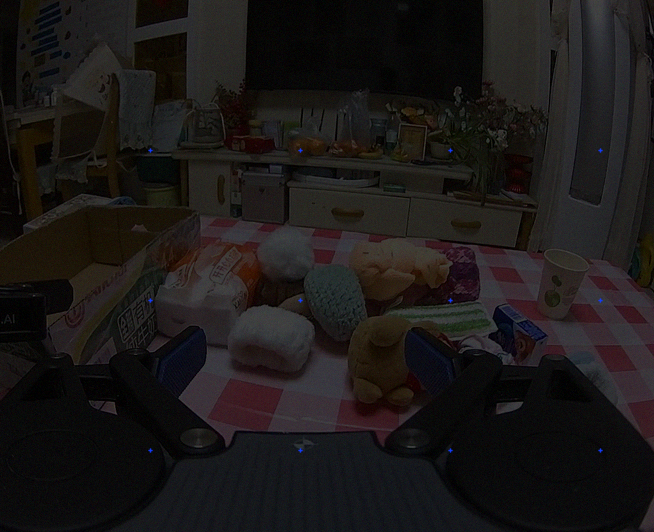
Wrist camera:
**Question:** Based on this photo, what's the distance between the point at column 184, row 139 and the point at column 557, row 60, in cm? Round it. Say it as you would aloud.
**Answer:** one hundred eighty-three centimetres

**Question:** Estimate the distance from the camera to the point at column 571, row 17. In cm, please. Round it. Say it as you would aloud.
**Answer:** ninety-five centimetres

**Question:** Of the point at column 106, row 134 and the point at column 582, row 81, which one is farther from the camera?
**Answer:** the point at column 106, row 134

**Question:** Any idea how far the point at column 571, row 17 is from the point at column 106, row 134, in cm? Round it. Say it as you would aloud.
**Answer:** two hundred seventeen centimetres

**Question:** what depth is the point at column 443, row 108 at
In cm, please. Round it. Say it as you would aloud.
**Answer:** one hundred fifty-two centimetres

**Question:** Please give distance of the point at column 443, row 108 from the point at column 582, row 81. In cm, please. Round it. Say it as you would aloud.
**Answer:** sixty-eight centimetres

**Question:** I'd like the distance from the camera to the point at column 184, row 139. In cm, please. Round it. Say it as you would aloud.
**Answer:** one hundred seventy-two centimetres

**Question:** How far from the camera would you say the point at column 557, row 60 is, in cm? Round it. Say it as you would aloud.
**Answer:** one hundred twelve centimetres

